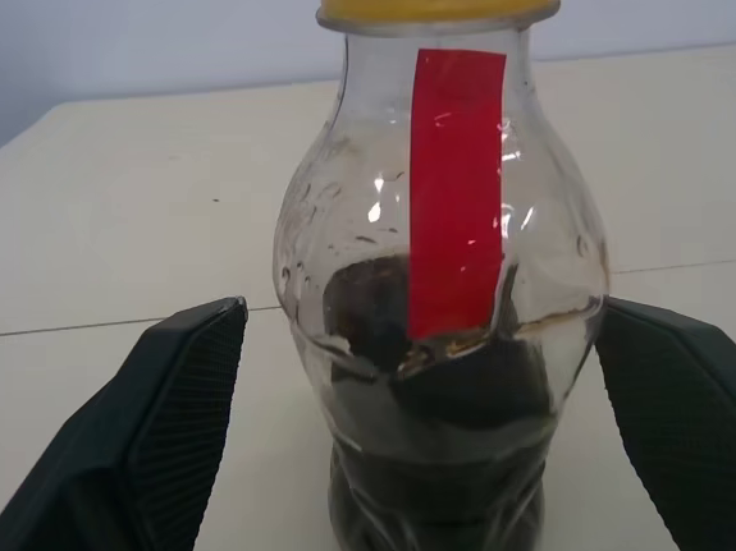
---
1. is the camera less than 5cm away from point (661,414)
no
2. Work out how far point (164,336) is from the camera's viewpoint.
about 7.5cm
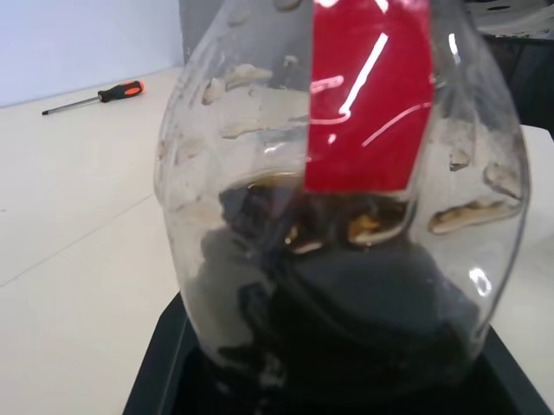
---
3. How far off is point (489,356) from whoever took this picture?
about 6.3cm
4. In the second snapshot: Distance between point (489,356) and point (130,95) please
about 65.2cm
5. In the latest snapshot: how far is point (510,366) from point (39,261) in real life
about 26.5cm
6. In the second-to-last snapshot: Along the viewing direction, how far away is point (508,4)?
about 6.5cm
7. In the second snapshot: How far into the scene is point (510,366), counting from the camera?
about 6.4cm
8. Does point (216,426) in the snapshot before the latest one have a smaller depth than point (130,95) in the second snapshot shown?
yes
